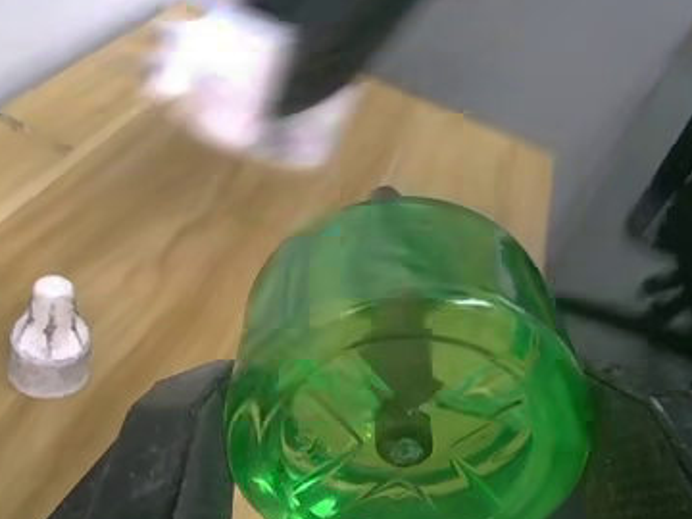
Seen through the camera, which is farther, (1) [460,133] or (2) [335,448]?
(1) [460,133]

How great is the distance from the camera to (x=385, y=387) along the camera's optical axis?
86 mm

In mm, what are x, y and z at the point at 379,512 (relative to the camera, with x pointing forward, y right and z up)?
(94, 4, -32)

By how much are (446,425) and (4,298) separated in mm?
245

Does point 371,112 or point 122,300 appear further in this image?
point 371,112

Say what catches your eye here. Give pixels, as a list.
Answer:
- small clear cap (47, 341)

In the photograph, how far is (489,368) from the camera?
8.5 cm

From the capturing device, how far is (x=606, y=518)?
0.09m

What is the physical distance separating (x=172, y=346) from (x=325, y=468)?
21.2cm

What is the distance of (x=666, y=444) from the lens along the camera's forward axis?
71 millimetres

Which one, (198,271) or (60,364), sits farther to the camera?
(198,271)

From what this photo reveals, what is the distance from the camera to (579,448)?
8.8 centimetres

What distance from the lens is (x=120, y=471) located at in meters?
0.07

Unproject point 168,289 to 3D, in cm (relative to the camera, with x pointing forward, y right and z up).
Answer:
(31.8, -7.4, -1.2)

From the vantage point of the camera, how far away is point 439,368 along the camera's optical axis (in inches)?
3.36

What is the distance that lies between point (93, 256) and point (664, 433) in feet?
0.93

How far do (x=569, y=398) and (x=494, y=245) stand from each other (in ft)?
0.07

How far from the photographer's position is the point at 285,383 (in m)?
0.09
